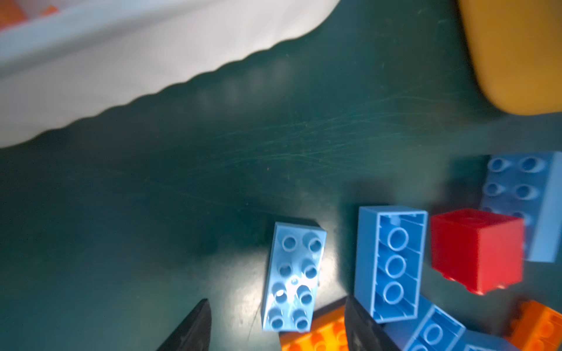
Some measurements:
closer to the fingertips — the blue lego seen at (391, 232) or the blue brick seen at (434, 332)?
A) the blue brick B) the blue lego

B)

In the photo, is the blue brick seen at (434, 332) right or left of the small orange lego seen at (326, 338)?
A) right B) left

A)

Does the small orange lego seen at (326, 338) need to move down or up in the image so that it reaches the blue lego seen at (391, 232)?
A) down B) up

B)

